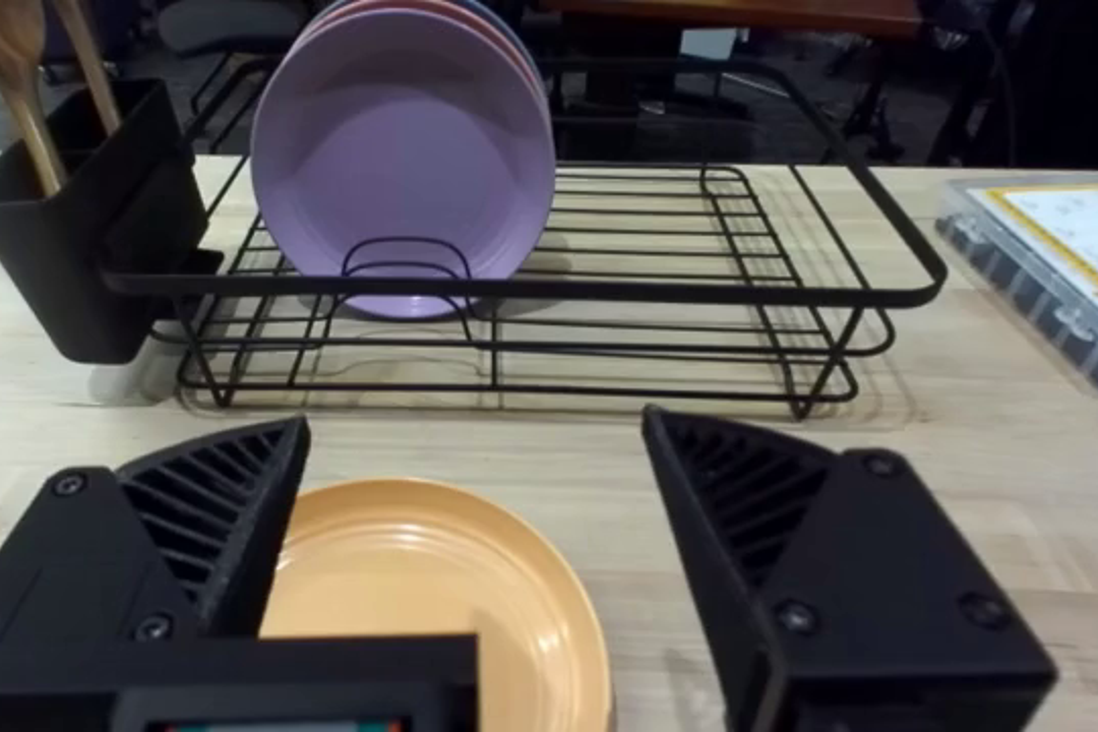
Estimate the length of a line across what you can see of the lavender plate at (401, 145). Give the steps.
Real size ≈ 17.1 cm
Opposite edges: (253, 143), (552, 143)
Size in pixels = 552 − 253 = 299 px
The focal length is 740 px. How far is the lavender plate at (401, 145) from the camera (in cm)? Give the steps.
Depth = focal length × real size / size in pixels = 740 × 17.1 / 299 = 42.3 cm
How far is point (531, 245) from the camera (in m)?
0.442
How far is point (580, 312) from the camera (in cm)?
47.4
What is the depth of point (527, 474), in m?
0.373
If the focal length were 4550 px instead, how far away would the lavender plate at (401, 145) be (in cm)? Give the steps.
Depth = focal length × real size / size in pixels = 4550 × 17.1 / 299 = 260.2 cm
